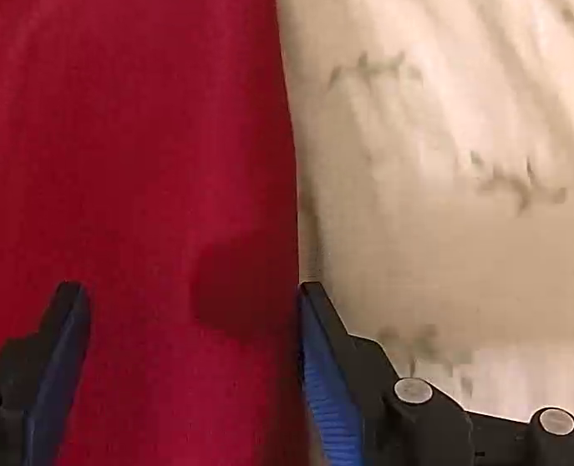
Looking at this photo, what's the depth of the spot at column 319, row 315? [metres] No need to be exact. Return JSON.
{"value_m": 0.11}
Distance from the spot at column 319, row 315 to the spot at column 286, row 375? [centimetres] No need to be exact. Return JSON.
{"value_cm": 2}
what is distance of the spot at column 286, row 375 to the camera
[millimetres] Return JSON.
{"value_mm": 118}
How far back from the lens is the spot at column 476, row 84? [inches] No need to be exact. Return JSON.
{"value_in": 5}
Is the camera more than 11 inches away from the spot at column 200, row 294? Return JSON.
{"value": false}
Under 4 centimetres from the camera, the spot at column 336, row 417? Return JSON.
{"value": false}
